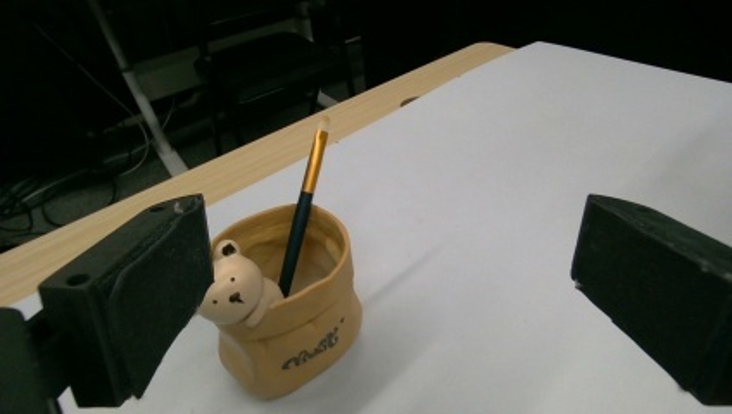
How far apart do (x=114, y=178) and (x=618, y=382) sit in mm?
1781

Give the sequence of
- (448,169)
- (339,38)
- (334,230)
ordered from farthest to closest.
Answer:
(339,38) → (448,169) → (334,230)

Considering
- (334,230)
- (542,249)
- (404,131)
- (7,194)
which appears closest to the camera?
(334,230)

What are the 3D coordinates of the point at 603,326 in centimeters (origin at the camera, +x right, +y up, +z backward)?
(14.5, -7.3, -22.8)

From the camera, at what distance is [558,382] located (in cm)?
20.6

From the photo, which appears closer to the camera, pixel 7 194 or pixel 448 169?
pixel 448 169

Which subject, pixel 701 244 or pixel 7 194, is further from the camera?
pixel 7 194

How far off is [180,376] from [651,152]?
43.1 centimetres

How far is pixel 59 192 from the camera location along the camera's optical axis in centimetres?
148.5

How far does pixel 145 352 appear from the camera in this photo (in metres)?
0.067

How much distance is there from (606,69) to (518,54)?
4.57 inches

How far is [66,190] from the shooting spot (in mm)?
1489

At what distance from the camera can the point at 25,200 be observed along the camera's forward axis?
1451 millimetres

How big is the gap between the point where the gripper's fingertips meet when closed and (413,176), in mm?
242

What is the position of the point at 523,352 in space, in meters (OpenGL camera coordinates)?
(0.093, -0.086, -0.219)

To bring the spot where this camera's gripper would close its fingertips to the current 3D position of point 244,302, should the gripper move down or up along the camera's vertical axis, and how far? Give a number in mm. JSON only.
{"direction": "down", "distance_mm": 37}

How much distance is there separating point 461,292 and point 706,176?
0.255 m

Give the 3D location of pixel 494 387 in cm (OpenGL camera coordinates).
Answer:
(7.1, -10.0, -20.6)

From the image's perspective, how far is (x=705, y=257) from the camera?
0.211 ft

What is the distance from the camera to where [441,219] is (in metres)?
0.305

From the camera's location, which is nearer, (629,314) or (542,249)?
(629,314)

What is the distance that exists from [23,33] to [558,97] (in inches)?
62.44

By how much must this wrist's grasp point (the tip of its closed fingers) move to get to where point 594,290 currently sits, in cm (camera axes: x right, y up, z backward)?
(4.4, -1.8, 2.4)

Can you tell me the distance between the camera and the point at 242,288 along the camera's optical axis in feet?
0.488

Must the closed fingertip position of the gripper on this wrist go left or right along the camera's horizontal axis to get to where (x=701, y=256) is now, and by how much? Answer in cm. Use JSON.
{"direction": "right", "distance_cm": 4.9}

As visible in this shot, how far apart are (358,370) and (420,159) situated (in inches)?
8.42

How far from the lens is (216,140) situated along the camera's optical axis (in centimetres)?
144.6
